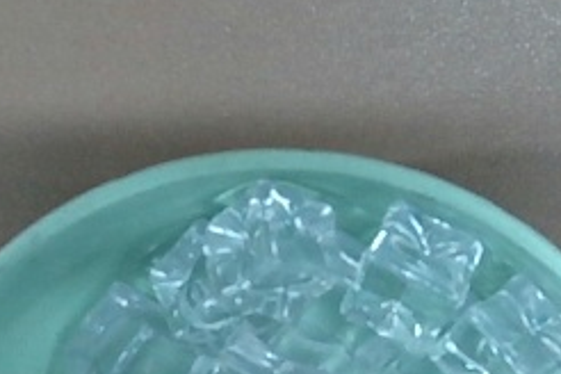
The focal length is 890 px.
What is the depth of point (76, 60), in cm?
18.8
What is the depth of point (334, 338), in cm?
17.4
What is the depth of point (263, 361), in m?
0.17
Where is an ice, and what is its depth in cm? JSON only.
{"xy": [418, 265], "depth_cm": 16.7}
